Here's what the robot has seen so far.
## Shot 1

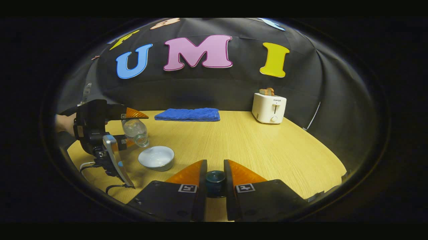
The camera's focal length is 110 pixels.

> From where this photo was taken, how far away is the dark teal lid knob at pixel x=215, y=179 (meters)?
0.100
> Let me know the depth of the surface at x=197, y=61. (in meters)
0.508
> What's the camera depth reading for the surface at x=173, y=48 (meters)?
0.452
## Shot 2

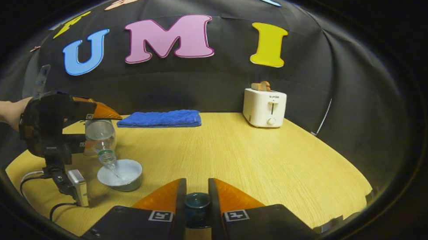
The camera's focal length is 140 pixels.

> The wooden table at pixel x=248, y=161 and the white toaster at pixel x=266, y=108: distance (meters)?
0.257
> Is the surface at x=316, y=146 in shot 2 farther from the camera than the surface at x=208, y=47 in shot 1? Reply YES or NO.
NO
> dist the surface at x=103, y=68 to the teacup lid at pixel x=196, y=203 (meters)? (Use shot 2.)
0.764
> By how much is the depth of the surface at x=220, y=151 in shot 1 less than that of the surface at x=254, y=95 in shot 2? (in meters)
0.200
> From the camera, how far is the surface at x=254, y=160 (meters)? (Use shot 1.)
0.256
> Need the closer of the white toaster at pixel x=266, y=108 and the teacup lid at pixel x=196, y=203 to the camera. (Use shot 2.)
teacup lid
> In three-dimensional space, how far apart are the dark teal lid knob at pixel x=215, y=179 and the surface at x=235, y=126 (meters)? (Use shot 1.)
0.391
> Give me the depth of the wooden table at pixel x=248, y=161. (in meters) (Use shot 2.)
0.314
